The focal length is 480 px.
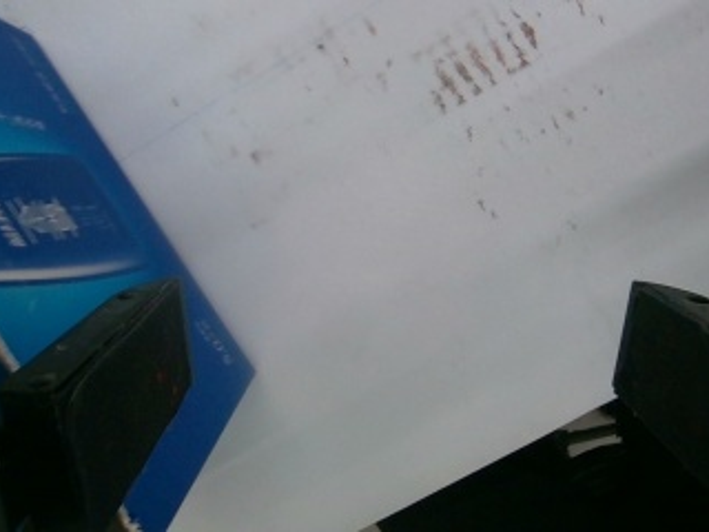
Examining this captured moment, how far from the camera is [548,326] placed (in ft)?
1.032

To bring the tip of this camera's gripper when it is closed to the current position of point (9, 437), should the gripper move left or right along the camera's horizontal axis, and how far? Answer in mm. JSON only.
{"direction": "left", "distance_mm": 53}

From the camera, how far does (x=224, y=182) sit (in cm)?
29.0

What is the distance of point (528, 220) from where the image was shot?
0.996ft

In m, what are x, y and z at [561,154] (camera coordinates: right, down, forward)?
(0.128, -0.069, 0.298)

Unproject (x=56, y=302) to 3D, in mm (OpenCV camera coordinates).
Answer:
(-113, 14, 180)

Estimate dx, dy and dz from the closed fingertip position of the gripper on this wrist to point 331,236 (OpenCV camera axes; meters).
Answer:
(-0.024, -0.025, 0.187)

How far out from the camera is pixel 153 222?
285 mm

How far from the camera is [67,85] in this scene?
0.909 feet

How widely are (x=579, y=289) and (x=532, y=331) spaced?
0.040 metres

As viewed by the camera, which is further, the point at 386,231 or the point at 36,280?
the point at 386,231

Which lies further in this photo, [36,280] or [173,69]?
[173,69]

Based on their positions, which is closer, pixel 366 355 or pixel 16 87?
pixel 16 87

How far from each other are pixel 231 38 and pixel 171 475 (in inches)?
9.17

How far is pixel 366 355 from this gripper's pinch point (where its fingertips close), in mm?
207

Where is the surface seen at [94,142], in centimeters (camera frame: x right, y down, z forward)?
(-14.8, -7.0, 27.0)

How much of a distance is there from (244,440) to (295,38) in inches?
10.07

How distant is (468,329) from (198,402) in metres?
0.172

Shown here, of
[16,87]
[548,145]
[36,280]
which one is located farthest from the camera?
[548,145]

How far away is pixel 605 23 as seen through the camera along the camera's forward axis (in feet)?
0.936

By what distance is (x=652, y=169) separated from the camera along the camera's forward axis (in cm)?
30.1

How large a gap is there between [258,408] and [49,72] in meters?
0.236

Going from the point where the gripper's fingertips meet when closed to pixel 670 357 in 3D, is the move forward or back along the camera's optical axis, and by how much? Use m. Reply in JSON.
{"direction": "back", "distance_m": 0.031}

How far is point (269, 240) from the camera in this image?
11.69 inches

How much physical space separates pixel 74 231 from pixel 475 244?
0.221 m

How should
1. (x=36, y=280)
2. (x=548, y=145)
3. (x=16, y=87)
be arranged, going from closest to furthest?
(x=36, y=280)
(x=16, y=87)
(x=548, y=145)

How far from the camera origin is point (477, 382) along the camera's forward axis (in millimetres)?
319
